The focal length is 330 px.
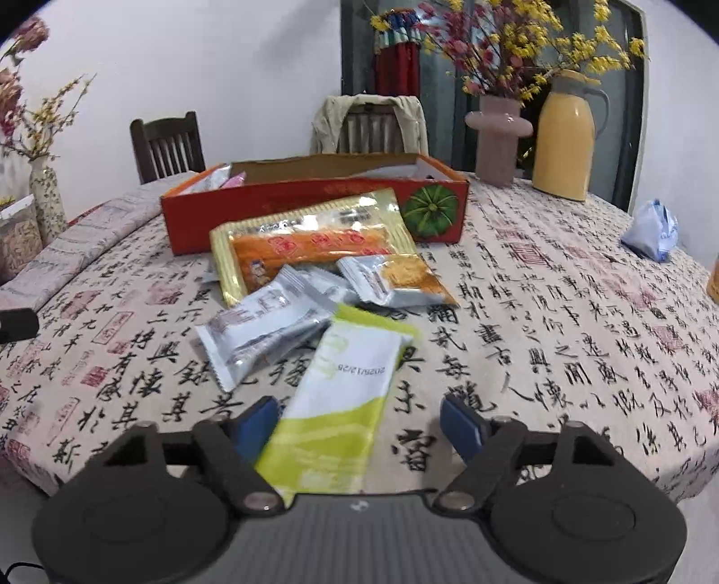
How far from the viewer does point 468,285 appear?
0.885ft

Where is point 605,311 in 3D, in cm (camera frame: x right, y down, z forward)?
(21.6, -1.1, 23.7)

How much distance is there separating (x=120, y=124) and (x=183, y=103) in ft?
1.351

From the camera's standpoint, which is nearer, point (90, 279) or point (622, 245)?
point (90, 279)

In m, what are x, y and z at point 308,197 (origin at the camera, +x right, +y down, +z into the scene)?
(-0.050, -0.122, 0.304)

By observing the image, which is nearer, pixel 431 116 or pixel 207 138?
pixel 207 138

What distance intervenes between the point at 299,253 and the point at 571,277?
26.4 centimetres

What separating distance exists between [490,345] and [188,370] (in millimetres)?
194

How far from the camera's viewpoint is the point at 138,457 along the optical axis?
71 mm

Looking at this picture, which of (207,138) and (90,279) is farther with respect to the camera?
(207,138)

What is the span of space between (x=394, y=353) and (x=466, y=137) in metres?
2.176

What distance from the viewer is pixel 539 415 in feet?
0.518

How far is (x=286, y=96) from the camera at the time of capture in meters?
1.593

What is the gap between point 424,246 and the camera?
13.20 inches

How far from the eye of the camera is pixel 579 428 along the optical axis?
0.247ft

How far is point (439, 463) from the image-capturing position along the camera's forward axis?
0.458 ft

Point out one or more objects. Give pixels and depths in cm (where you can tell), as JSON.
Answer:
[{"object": "yellow thermos jug", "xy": [569, 135], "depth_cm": 53.2}, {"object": "green-and-white packet", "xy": [342, 395], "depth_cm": 13.8}, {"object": "open red cardboard box", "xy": [292, 202], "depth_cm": 30.6}, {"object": "crumpled blue-white bag", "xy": [652, 229]}, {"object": "gold-and-orange snack packet", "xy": [315, 243], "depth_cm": 26.8}]

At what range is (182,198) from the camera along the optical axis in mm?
292
